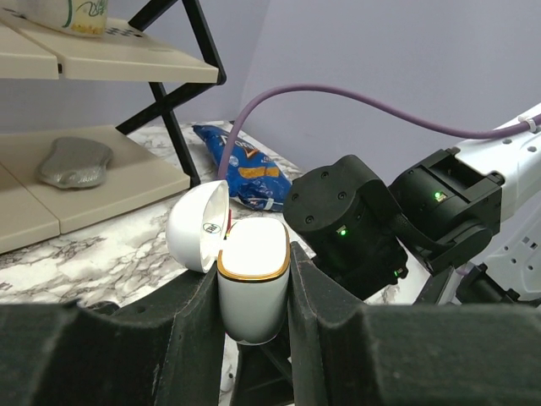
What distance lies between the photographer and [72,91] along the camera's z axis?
625 millimetres

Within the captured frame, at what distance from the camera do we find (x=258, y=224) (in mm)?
121

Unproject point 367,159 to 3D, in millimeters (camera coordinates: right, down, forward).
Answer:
(237, -119, 830)

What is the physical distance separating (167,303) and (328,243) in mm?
159

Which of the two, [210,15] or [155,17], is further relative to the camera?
[210,15]

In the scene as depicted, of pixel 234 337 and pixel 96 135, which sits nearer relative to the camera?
pixel 234 337

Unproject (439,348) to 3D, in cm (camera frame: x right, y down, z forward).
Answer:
(1.6, 1.3, 3.1)

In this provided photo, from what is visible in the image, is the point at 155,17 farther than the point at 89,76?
Yes

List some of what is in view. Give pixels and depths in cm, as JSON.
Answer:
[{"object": "charging case", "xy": [252, 279], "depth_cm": 9.2}]

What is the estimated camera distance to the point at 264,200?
643 mm

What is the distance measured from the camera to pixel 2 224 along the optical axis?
1.287 feet

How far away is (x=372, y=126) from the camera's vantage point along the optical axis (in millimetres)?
803

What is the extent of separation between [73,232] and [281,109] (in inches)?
25.92

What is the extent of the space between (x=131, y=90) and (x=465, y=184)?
0.685 meters

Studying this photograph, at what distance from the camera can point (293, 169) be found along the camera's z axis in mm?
879

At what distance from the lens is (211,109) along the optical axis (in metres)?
0.959

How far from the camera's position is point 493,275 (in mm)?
429

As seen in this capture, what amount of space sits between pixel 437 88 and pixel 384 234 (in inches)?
23.22
